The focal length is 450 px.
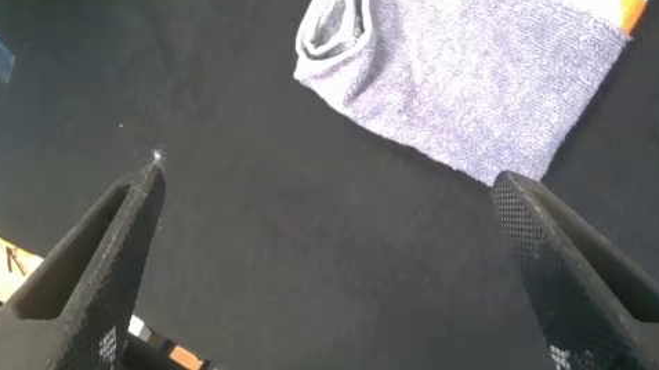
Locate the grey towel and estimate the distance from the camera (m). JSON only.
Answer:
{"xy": [481, 62], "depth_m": 0.253}

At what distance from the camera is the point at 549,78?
0.25m

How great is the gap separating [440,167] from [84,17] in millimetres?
283

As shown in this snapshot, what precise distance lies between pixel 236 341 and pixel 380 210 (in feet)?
0.53

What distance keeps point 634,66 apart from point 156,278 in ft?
1.20

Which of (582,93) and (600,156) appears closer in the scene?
(582,93)

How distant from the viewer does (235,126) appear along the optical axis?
32.4 cm

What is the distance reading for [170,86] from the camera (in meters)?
0.33

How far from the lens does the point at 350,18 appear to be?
9.60 inches

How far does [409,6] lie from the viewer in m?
0.26

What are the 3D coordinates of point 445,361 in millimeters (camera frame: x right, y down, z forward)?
(85, 130, 332)

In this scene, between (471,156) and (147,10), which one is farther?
(147,10)

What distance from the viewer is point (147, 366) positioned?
45.8 centimetres

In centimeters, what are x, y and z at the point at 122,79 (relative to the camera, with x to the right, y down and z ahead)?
(-15.7, -8.0, 33.1)

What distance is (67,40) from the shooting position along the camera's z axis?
333 mm

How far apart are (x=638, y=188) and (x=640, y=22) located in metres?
0.10

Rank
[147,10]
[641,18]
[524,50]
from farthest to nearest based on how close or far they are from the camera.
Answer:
[147,10] → [641,18] → [524,50]

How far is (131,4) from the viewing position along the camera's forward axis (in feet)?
1.06
